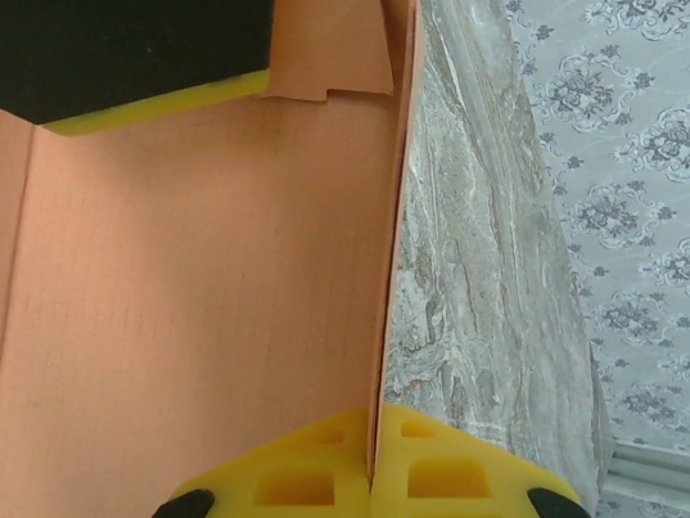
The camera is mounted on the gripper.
The image puts the spot at pixel (25, 503) at a depth of 13.4 cm.
From the lens, the spot at pixel (609, 36) is about 37.3 cm away.
The spot at pixel (530, 426) is at a depth of 38.9 cm.
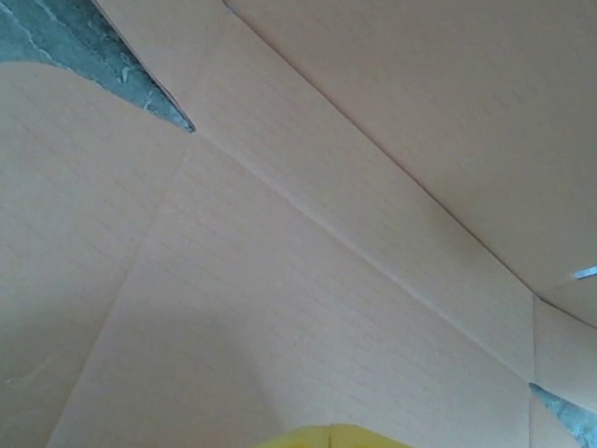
The image puts the spot at pixel (36, 420) at a depth of 7.8 cm.
From the lens, the spot at pixel (265, 185) is about 12.6 cm away.
The spot at pixel (70, 151) is at a depth of 9.7 cm.
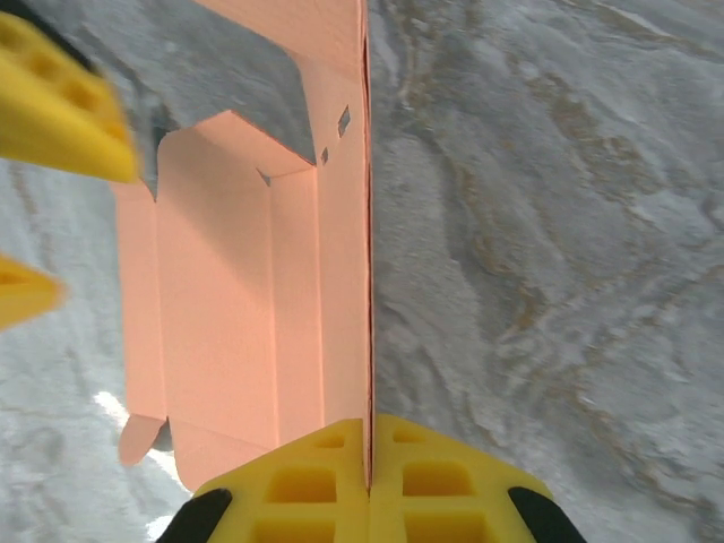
The image puts the spot at pixel (234, 273) at a depth of 24.2 cm.
From the lens, the spot at pixel (91, 277) is about 33.1 cm away.
The spot at pixel (120, 278) is at a depth of 31.2 cm.
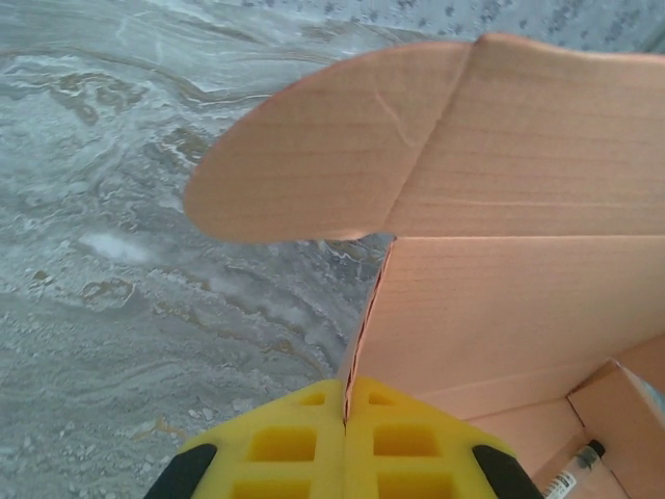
The image puts the spot at pixel (399, 26) at a depth of 45.6 cm.
From the lens, the spot at pixel (173, 379) is about 18.0 cm away.
The spot at pixel (268, 301) is at a depth of 21.5 cm.
